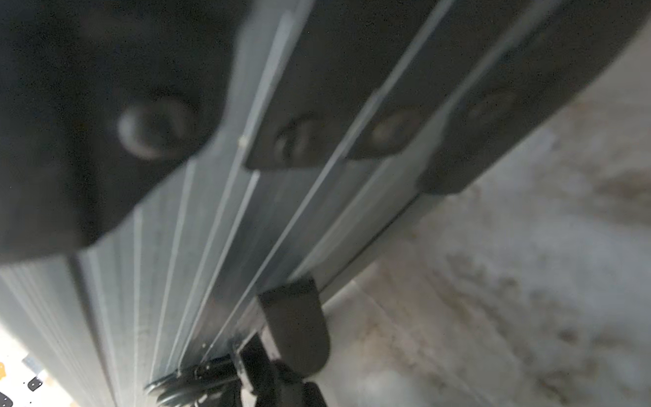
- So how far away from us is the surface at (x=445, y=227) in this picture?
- 91 mm.
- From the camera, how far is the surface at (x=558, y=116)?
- 69 mm.
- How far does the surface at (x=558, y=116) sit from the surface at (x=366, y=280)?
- 68 mm.
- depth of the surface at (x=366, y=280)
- 116 mm.
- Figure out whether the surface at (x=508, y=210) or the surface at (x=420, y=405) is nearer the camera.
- The surface at (x=508, y=210).
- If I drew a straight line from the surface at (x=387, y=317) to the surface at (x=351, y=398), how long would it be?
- 42 mm.
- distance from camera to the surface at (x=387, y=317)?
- 111 mm.
